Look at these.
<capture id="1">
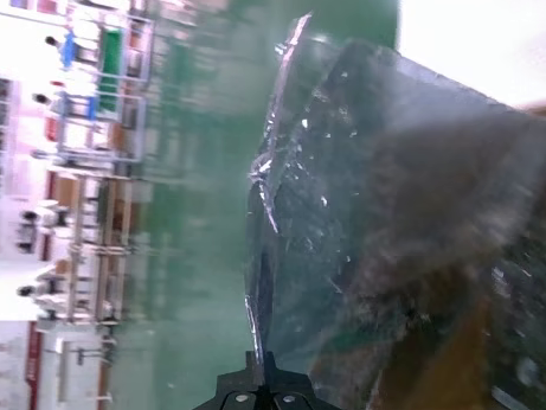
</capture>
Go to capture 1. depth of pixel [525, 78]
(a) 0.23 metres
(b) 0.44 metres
b
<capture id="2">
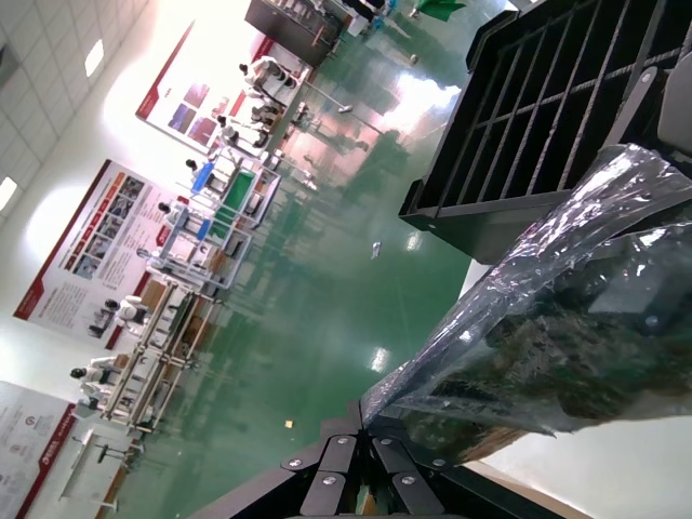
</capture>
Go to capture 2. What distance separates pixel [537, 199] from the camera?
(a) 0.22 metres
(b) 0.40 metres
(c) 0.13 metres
b
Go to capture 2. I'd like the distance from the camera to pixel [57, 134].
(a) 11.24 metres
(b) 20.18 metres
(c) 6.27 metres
c
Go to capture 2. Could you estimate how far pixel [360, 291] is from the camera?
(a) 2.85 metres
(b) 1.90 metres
a
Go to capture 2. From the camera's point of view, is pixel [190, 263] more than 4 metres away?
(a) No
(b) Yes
b
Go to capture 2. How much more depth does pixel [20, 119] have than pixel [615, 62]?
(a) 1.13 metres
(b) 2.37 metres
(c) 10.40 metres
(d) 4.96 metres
d
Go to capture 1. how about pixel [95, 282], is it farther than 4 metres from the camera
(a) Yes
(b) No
a
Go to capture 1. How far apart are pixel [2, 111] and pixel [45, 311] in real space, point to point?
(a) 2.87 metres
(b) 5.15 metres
a
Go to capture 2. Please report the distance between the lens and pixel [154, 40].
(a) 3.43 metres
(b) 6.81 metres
b
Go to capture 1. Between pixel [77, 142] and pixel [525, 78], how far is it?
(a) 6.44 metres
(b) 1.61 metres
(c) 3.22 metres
a
